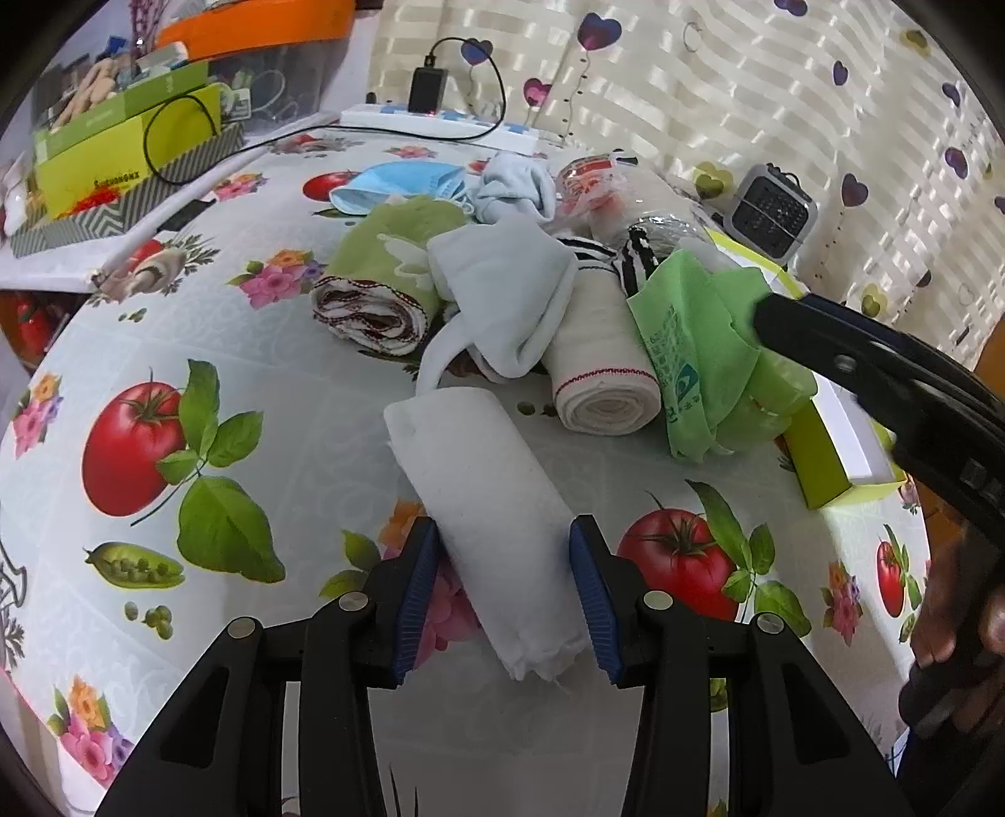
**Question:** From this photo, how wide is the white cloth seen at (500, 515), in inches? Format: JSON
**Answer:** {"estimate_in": 1.6}

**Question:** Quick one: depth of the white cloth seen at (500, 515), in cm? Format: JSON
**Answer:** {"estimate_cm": 11.6}

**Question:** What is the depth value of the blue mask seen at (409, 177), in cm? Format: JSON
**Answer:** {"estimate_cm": 21.7}

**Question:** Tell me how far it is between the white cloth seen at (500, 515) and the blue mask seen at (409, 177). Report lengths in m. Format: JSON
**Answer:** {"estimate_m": 0.228}

